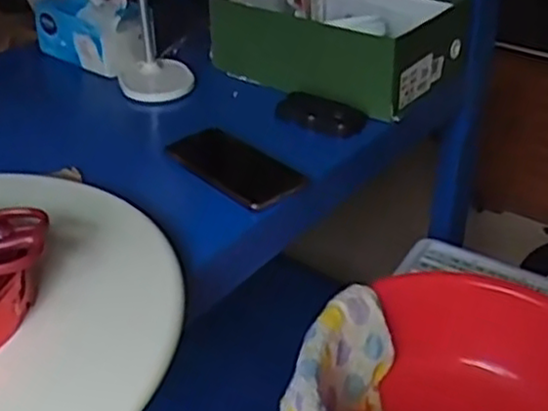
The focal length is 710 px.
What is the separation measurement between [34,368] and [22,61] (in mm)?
702

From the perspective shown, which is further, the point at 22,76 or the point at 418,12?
the point at 22,76

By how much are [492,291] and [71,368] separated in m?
0.477

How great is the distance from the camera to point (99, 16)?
0.996 m

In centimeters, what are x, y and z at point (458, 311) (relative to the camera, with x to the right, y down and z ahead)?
(20.9, 12.0, 81.2)

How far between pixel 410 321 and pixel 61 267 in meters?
0.400

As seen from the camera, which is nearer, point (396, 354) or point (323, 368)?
point (323, 368)

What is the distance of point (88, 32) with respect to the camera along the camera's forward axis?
3.262 feet

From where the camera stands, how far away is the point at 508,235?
5.979 ft

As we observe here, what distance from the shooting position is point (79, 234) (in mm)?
644

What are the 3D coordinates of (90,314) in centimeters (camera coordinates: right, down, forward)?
(-14.8, 8.7, 57.7)

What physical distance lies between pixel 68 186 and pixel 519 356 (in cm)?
52.0

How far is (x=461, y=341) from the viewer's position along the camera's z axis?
0.818 meters

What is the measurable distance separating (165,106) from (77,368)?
1.606 feet

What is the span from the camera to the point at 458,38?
36.94 inches

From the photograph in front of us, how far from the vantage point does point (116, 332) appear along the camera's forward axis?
56.2 centimetres

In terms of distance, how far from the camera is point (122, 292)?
58.9 centimetres

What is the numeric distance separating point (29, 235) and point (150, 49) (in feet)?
1.735

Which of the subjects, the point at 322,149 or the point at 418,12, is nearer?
the point at 322,149

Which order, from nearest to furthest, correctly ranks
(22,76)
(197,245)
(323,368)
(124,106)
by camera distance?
1. (323,368)
2. (197,245)
3. (124,106)
4. (22,76)

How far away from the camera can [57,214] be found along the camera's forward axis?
26.16 inches

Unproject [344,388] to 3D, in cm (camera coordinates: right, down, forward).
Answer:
(7.5, 19.4, 77.3)

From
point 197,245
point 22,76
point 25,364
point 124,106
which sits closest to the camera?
point 25,364
